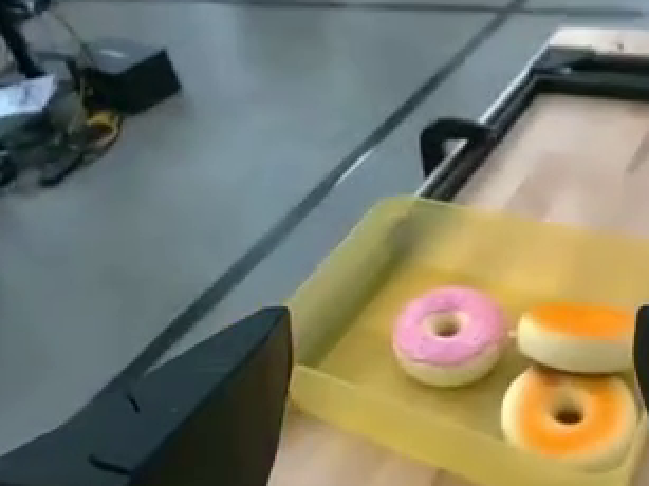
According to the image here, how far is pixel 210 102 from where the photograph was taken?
10.806 feet

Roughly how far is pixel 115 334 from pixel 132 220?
62.4cm

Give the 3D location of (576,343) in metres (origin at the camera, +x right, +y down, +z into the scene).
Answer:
(0.155, 0.062, 0.410)

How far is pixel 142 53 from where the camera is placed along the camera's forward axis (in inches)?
134.12

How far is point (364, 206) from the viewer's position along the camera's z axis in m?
2.304

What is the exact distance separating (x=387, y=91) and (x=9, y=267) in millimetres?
1613

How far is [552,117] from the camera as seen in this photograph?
28.63 inches

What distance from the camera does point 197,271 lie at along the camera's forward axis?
2.264 m

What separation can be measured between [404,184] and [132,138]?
1.446m

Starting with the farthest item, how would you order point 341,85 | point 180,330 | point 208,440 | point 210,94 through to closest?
point 210,94
point 341,85
point 180,330
point 208,440

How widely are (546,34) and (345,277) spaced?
280.6cm

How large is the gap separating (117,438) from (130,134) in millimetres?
3321

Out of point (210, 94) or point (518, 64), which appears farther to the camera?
point (210, 94)

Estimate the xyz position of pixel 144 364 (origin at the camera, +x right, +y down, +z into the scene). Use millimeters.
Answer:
(-493, 336, 1991)

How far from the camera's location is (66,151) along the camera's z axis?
317.0cm

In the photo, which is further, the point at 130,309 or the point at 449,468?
the point at 130,309

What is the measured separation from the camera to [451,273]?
0.568 m

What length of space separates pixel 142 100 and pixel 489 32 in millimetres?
1691

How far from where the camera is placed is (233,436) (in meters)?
0.083

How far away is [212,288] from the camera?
2.172 meters

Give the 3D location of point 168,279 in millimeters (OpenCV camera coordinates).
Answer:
(-494, 116, 2276)

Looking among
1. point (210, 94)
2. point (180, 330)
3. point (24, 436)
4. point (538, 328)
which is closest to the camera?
point (538, 328)

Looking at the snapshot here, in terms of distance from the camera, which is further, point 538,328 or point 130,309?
point 130,309
